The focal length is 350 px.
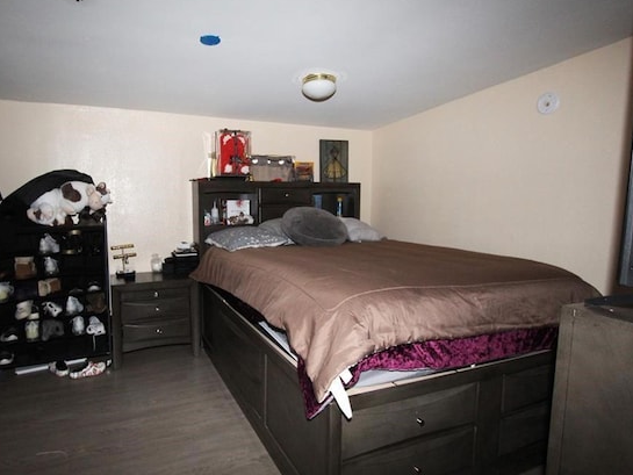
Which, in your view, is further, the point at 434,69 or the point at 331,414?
the point at 434,69

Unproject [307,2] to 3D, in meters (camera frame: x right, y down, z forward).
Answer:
(-0.04, -1.01, 1.46)

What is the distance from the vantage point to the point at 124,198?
3175mm

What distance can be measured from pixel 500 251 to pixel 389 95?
151 centimetres

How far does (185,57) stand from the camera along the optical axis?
2009 mm

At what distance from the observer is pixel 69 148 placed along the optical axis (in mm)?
2981

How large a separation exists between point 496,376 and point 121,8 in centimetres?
233

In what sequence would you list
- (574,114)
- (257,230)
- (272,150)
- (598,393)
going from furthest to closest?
(272,150) > (257,230) > (574,114) > (598,393)

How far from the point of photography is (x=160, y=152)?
3.26m

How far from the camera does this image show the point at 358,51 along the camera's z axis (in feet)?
6.42

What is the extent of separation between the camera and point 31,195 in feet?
8.49

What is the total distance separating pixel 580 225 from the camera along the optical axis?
7.08ft

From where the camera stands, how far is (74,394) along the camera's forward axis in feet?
7.88

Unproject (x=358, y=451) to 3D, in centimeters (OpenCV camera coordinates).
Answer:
(16, 80, 133)

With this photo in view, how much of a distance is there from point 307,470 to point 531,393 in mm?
1096

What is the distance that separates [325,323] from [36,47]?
7.09 ft

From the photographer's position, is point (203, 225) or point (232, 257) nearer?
point (232, 257)

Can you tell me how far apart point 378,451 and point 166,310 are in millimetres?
2153

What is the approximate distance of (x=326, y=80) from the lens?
222 centimetres

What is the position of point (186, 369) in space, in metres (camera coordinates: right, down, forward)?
(-1.03, 1.04, 2.77)

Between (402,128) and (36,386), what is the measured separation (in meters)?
3.82

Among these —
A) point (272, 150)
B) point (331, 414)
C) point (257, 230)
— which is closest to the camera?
point (331, 414)

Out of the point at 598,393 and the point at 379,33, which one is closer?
the point at 598,393
